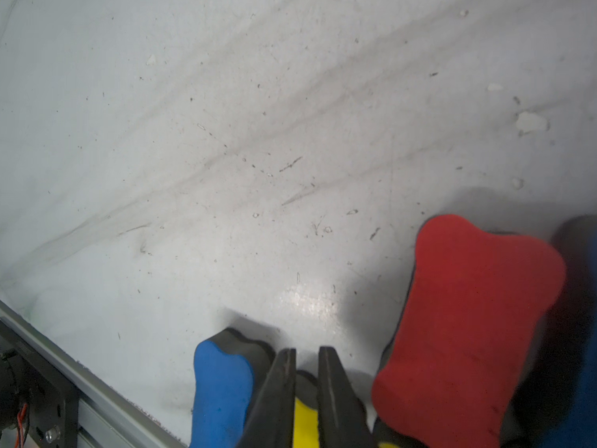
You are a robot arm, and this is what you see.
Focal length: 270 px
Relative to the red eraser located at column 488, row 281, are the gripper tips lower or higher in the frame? Lower.
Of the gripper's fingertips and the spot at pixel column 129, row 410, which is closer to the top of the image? The gripper's fingertips.
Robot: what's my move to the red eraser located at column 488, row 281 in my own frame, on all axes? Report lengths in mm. 53 mm right, 36 mm up, 1 mm back.
